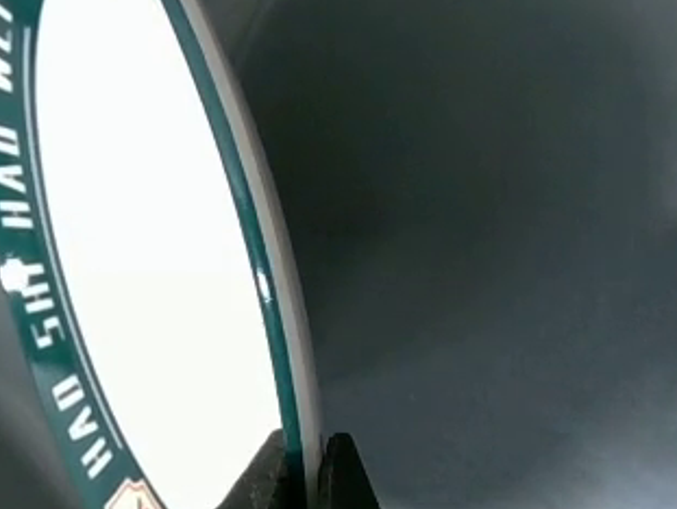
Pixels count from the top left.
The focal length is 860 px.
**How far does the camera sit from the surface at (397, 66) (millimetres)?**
246 millimetres

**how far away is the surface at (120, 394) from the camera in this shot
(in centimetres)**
25.5 centimetres

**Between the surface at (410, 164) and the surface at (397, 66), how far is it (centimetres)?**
2.7 centimetres

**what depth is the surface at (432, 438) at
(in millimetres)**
262 millimetres

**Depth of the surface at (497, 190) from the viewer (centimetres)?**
23.6 centimetres

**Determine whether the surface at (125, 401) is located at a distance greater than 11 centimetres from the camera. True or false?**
true

